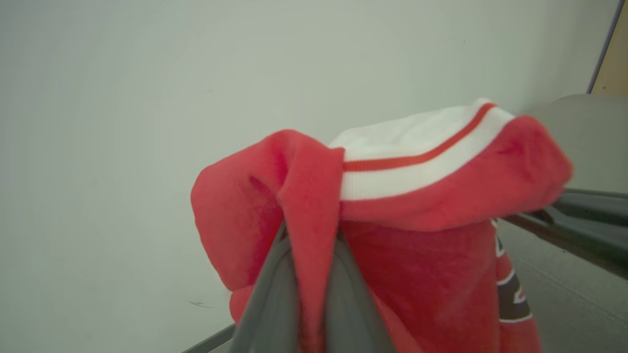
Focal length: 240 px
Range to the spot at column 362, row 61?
Roughly 48.7 centimeters

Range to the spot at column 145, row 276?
Roughly 43.8 centimeters

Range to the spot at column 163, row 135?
Roughly 36.5 centimeters

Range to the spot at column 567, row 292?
Roughly 29.7 centimeters

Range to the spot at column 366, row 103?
Roughly 53.8 centimeters

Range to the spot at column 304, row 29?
Roughly 40.8 centimeters

